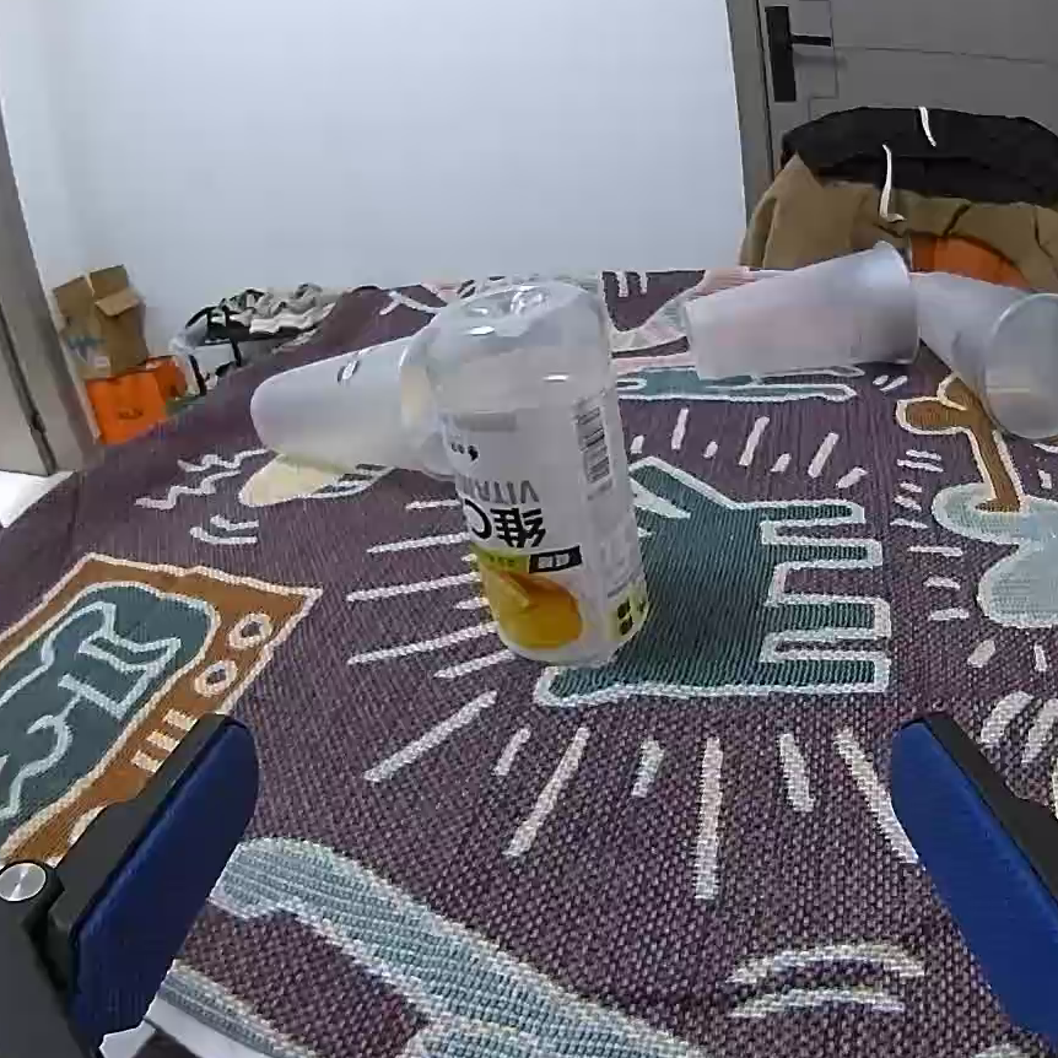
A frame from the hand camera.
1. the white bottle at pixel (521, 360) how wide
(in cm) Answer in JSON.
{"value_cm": 5.8}
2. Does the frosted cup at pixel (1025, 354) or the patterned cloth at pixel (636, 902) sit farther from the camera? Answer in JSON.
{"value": "frosted cup"}
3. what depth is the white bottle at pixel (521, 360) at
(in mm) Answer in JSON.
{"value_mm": 231}
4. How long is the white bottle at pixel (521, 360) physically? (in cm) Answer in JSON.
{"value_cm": 13.8}
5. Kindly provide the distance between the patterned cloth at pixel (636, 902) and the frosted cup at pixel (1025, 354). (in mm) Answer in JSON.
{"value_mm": 350}
